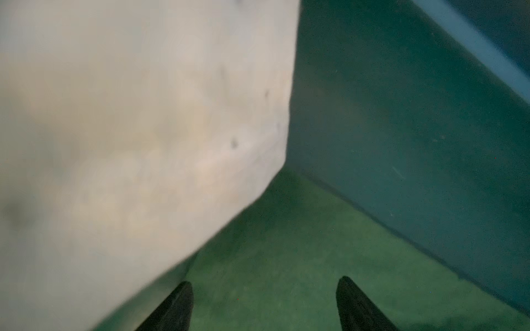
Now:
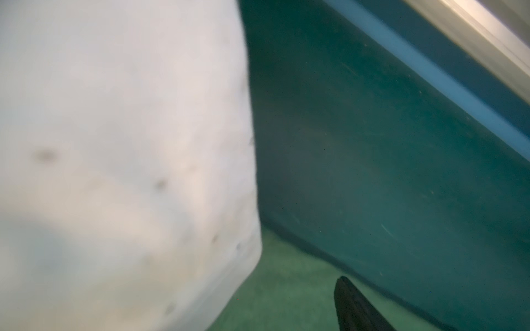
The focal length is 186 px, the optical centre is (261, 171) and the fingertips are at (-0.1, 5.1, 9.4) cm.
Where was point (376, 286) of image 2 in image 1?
[387, 226]
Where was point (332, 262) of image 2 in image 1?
[347, 201]
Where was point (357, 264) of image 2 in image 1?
[369, 204]
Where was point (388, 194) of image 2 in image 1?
[399, 137]
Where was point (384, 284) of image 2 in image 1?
[394, 225]
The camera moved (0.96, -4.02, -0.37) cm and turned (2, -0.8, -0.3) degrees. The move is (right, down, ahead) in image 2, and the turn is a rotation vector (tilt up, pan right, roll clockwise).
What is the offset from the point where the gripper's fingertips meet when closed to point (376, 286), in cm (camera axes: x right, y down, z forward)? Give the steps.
In image 1: (387, 226)
Lens distortion: small, but non-square pixels can throw off triangulation
Depth ~ 15.1 cm
Right of the camera ~ 9.4 cm
Down from the camera ~ 8.7 cm
Offset = (right, down, depth) - fingertips = (9.4, 8.7, 15.1) - (-0.1, 5.1, 9.4) = (9.5, 3.6, 5.7) cm
Would closing now pinch that exact spot? no
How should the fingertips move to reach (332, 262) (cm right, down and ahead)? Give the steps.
In image 1: (347, 201)
Lens distortion: small
With the camera's turn undone = (347, 201) rotated by (-2, 0.8, 0.3) degrees = (351, 208)
Parallax in y = 208 - 262 = -54 px
Pixels from centre = 208 - 171 = 37 px
Depth = (focal length * move down - pixels from centre * move ahead) / parallax = (186 * (-4.02) - 37 * (-0.37)) / (-54) = (-747.72 - (-13.69)) / (-54) = -734.03 / (-54) = 13.6 cm
Right of the camera ~ 5.2 cm
Down from the camera ~ 6.2 cm
Offset = (right, down, depth) - fingertips = (5.2, 6.2, 13.6) - (-0.1, 5.1, 9.4) = (5.3, 1.1, 4.2) cm
Would closing now pinch that exact spot? no
